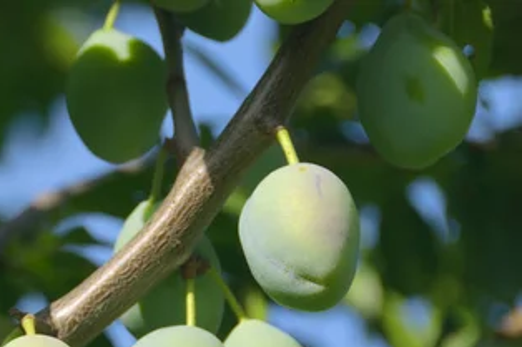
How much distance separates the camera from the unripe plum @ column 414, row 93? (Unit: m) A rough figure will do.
The depth is 0.63 m.
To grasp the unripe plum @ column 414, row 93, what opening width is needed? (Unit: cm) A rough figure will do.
Close to 3 cm.
